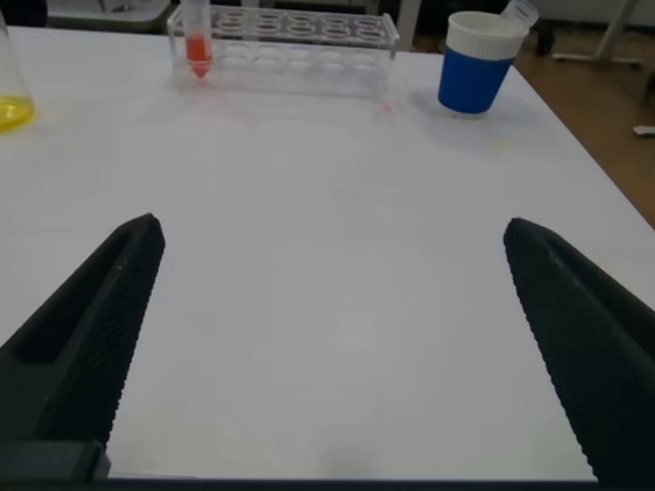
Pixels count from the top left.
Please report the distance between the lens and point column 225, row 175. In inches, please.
15.2in
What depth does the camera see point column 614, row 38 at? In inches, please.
107.4in
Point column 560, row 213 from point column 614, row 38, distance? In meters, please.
3.026m
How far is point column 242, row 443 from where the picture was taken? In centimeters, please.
22.3cm
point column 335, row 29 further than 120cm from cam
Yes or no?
No
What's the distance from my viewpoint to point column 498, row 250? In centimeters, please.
35.2cm
